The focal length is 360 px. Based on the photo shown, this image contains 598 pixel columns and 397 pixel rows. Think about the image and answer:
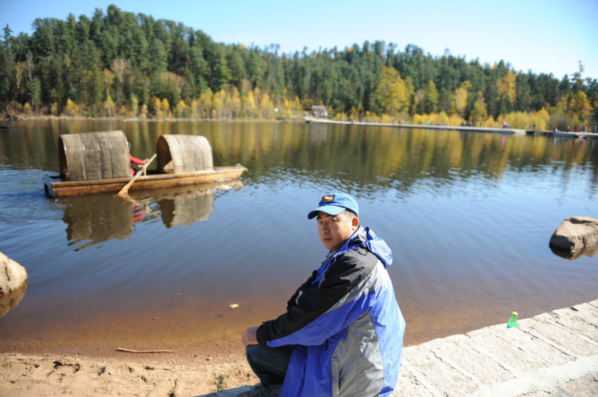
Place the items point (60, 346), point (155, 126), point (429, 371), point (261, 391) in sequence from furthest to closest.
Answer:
point (155, 126) > point (60, 346) > point (429, 371) > point (261, 391)

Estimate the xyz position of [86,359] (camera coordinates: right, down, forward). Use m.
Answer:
(-3.23, 2.45, 5.54)

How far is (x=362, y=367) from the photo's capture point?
260 cm

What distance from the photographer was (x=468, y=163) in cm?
3017

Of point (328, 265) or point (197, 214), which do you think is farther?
point (197, 214)

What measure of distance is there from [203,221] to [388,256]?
11.1 m

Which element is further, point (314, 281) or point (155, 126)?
point (155, 126)

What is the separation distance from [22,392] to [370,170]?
22.6 m

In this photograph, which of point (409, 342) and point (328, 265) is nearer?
point (328, 265)

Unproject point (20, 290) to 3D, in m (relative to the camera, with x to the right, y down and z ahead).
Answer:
(-5.72, 1.89, 7.48)

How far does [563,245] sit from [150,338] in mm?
11741

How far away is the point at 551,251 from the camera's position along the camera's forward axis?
36.4ft

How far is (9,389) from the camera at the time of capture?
423cm

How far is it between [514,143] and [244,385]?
185 feet

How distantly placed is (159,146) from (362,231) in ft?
60.7

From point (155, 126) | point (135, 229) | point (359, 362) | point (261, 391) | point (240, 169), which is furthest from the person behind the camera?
point (155, 126)

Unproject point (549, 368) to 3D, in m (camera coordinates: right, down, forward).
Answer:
(2.81, 1.91, 4.08)

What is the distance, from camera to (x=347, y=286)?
2510 mm

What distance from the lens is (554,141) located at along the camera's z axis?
5997 cm

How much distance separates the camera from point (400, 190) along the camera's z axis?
1880 cm

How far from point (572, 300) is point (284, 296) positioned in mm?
6439

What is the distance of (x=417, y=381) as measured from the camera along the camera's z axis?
12.6 feet

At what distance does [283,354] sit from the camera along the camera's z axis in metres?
3.08
